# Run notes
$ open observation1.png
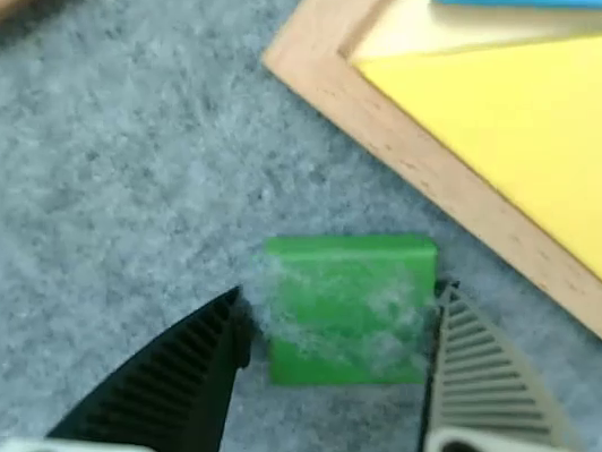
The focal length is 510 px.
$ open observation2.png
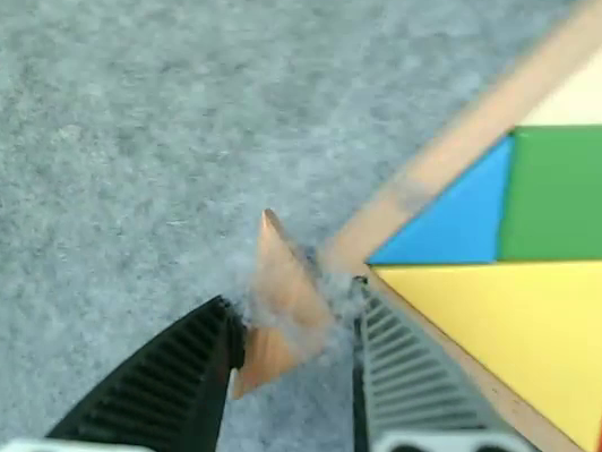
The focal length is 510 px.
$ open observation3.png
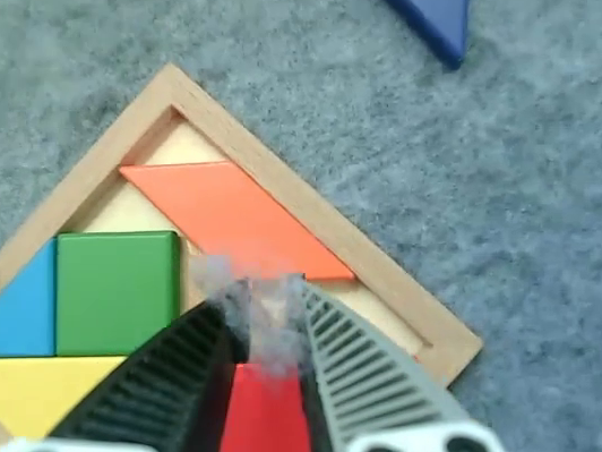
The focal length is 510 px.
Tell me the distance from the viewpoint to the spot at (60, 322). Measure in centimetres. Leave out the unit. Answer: 14.6
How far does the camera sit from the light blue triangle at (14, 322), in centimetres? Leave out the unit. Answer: 14.7
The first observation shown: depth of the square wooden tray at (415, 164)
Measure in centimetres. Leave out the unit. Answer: 9.6
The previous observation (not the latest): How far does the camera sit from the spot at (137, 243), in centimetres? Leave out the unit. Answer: 14.9
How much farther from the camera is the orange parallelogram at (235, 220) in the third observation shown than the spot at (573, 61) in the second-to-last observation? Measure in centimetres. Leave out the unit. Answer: 2.6
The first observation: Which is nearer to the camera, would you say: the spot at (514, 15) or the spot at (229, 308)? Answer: spot at (514, 15)
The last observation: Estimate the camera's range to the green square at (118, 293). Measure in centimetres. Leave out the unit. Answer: 14.5
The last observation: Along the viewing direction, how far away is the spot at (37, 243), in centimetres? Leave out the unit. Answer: 14.9
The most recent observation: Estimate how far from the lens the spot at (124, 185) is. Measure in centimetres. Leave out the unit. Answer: 15.6
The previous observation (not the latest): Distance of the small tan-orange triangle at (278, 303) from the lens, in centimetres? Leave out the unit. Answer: 12.4
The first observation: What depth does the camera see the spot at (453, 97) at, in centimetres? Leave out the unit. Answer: 9.1
